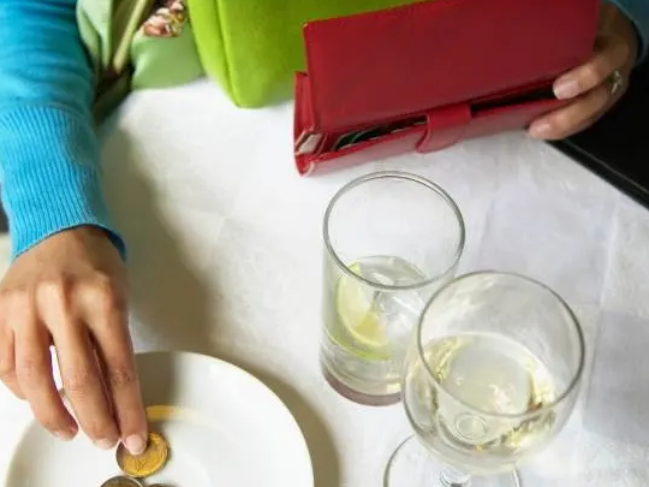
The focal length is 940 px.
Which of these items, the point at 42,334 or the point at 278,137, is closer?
the point at 42,334

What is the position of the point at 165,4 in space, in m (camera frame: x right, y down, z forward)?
(-0.11, -0.17, 0.67)

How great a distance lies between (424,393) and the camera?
1.54 feet

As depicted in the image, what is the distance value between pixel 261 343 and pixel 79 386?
0.38ft

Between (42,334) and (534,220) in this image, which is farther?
(534,220)

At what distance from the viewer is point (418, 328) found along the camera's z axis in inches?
18.1

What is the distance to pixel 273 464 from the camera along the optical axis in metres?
0.53

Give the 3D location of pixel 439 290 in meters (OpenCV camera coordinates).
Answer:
(0.06, 0.02, 0.48)

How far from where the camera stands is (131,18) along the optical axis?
66cm

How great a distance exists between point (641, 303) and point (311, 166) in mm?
235

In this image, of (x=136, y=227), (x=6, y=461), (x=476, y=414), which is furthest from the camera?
(x=136, y=227)

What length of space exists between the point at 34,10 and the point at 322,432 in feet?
1.23

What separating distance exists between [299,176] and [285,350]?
0.14 metres

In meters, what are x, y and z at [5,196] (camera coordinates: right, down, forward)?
(-0.21, -0.03, 0.63)

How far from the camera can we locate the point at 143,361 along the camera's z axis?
1.83 ft

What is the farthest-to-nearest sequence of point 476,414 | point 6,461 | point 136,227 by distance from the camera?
point 136,227 > point 6,461 > point 476,414

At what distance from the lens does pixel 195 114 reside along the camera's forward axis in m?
0.69

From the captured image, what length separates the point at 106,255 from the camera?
1.90 feet

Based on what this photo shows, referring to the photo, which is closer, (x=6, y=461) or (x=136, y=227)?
(x=6, y=461)

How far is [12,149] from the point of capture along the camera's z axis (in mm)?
636

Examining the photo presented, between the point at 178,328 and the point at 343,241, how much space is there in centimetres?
12

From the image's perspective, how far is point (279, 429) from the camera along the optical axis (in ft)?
1.77

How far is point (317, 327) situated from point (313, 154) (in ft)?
0.41
